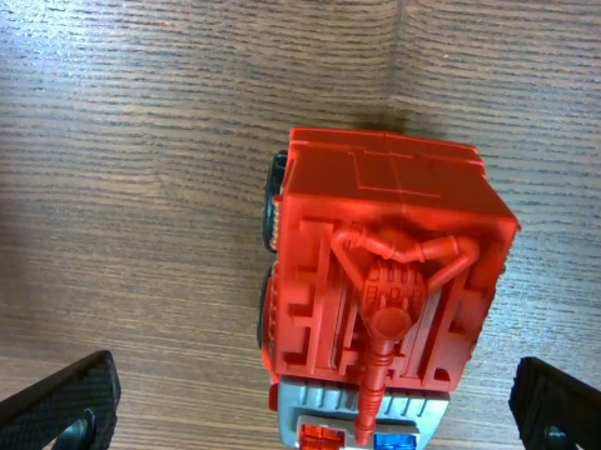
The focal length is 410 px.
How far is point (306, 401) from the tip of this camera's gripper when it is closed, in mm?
9

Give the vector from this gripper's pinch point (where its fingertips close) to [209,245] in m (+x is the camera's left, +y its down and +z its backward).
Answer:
(0.040, -0.027, -0.065)

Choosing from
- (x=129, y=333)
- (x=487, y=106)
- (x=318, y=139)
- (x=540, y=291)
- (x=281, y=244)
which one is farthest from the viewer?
(x=129, y=333)

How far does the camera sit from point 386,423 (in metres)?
0.097

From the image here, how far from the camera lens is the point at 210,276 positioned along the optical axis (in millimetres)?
166

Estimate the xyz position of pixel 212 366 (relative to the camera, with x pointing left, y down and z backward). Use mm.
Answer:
(40, 66, -190)

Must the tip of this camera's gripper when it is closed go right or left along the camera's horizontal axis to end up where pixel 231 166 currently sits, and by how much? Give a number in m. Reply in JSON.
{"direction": "left", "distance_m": 0.029}

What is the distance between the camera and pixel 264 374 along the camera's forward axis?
7.45 inches

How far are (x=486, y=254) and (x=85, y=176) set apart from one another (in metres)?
0.137

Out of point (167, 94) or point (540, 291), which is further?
point (540, 291)

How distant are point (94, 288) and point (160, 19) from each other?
11.1 cm

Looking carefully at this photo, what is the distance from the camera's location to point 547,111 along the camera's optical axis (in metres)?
0.125

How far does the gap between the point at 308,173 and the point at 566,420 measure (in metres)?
0.068

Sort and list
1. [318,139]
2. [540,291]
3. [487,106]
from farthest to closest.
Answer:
1. [540,291]
2. [487,106]
3. [318,139]

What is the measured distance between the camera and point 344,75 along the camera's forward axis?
12.6 centimetres

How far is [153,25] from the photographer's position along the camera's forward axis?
12.5 centimetres

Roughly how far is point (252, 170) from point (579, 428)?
0.114 metres

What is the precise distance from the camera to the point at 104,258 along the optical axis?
0.545 feet

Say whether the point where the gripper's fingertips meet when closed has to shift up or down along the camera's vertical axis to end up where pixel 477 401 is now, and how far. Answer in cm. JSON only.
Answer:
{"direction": "down", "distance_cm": 4.9}

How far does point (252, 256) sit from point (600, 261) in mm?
133

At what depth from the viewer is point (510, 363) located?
0.174 metres

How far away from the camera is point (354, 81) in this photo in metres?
0.127

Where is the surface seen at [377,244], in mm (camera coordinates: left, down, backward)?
(-14, 3, -71)

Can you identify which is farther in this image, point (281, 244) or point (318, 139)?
point (318, 139)

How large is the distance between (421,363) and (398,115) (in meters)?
0.078

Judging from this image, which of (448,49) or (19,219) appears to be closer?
(448,49)

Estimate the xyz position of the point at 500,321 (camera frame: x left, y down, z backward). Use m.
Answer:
(-0.083, 0.040, -0.164)
